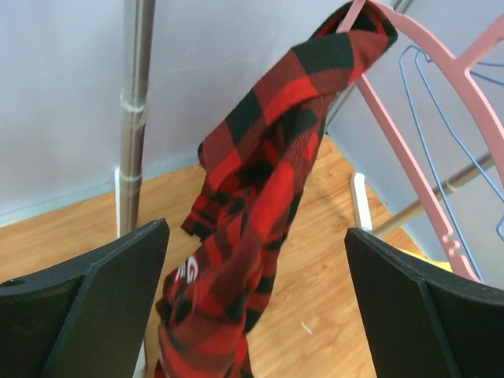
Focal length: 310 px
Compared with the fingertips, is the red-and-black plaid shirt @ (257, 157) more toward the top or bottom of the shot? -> top
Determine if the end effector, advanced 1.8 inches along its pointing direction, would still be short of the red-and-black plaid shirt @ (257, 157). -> yes
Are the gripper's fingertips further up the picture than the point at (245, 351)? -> yes
